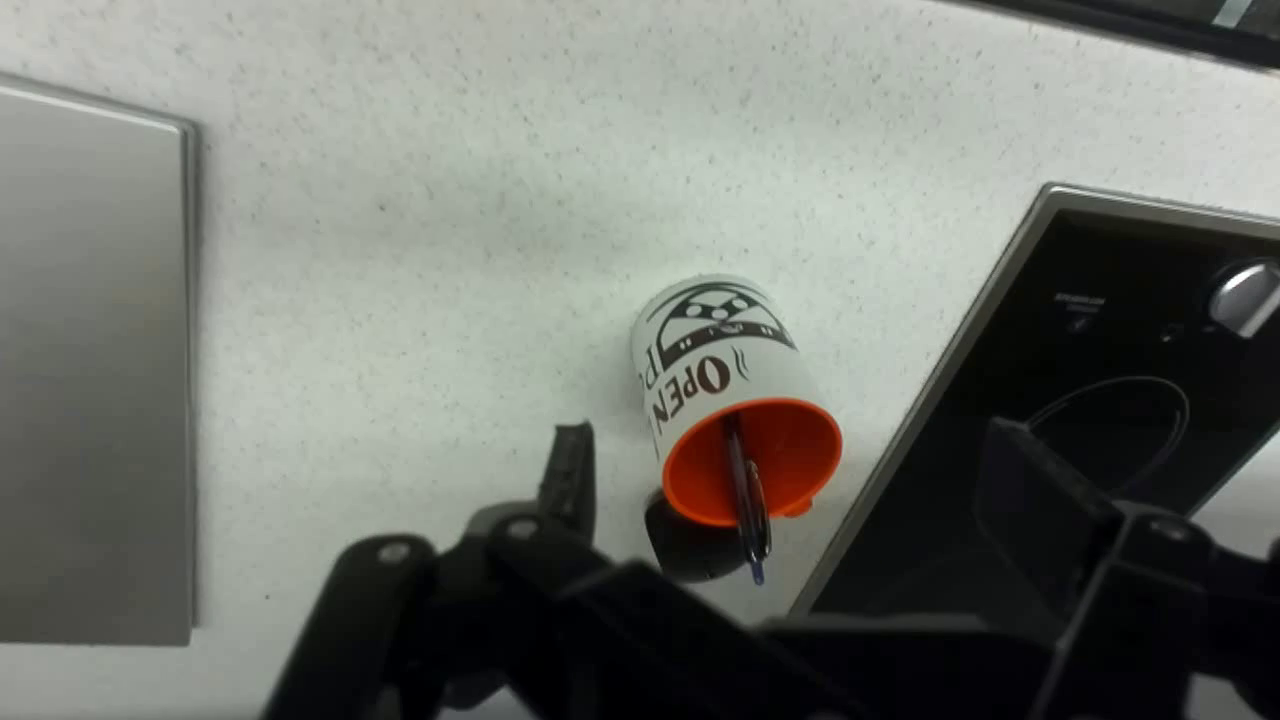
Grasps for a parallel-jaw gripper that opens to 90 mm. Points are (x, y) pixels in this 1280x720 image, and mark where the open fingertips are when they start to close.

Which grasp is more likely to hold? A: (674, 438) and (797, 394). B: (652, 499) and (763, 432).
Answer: B

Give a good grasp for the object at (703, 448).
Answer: [[646, 447], [825, 385]]

